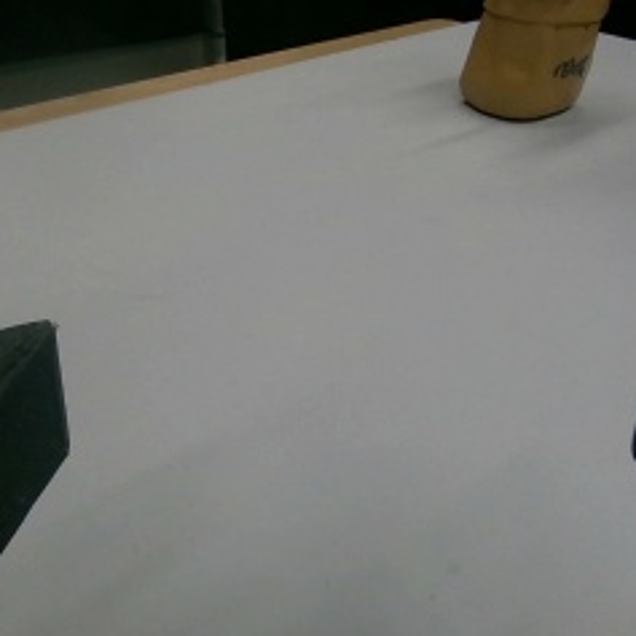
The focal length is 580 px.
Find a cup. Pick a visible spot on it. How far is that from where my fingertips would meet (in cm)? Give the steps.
Where the fingertips would meet: at (340, 353), depth ≈ 11.4 cm
Cup: at (532, 55), depth ≈ 35.7 cm
Forward = object depth − fingertip depth = 35.7 − 11.4 = 24.3 cm
Right of the fingertips ≈ 13.9 cm
Down from the fingertips ≈ -16.8 cm
Total distance = √(forward² + right² + down²) = √(24.3² + 13.9² + (-16.8)²) = 32.6 cm
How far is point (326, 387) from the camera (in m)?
0.20
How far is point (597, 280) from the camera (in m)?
0.25
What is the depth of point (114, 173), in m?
0.32
